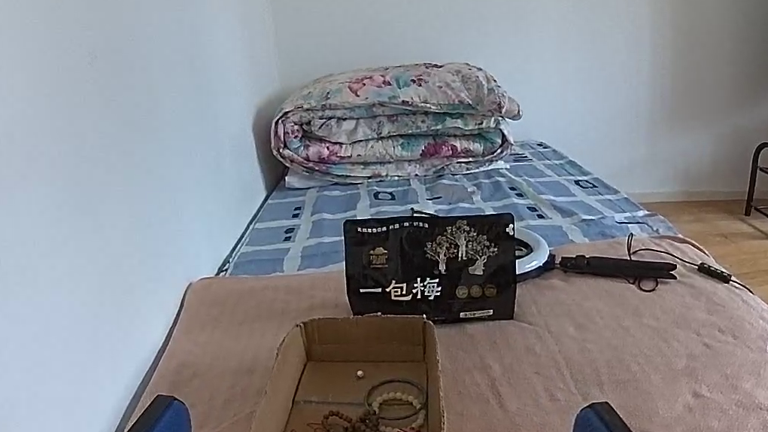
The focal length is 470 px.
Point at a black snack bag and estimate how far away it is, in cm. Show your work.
Location: (444, 269)
Endpoints: (346, 267), (515, 267)
Size in pixels = 515 − 346 = 169 px
Physical size ≈ 23.2 cm
Distance = focal length × physical size ÷ size in pixels = 470 × 23.2 ÷ 169 = 64.5 cm
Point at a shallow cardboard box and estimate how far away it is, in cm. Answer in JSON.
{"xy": [323, 354], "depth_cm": 57.9}
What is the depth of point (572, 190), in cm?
119.1
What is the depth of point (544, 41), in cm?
162.5
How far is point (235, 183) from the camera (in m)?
1.085
